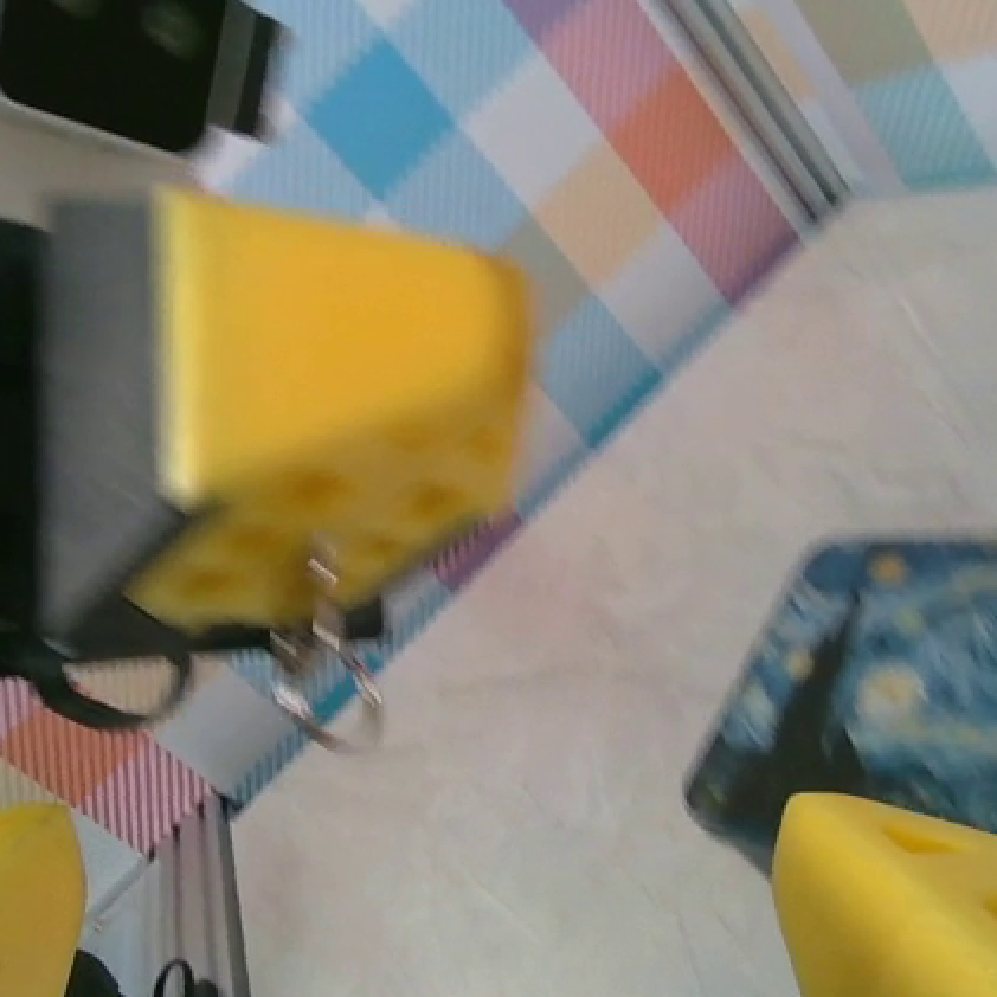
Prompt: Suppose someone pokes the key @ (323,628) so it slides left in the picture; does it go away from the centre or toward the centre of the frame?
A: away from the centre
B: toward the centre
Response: A

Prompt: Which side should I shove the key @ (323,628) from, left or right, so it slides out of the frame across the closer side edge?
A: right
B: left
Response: A

